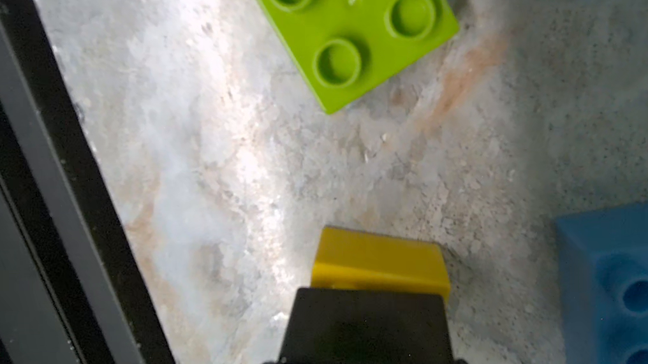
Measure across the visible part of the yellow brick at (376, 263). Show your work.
True span: about 3.1 cm
Endpoints: (315, 256), (447, 271)
Apparent span = sqrt((447 - 315)^2 + (271 - 256)^2) = 133 px
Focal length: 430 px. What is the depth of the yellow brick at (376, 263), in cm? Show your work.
Distance = focal length * true span / apparent span = 430 * 3.1 / 133 = 10.0 cm
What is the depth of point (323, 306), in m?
0.091
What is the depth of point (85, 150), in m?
0.112
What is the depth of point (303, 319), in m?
0.087
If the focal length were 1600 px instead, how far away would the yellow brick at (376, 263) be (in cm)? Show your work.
Distance = focal length * true span / apparent span = 1600 * 3.1 / 133 = 37.3 cm
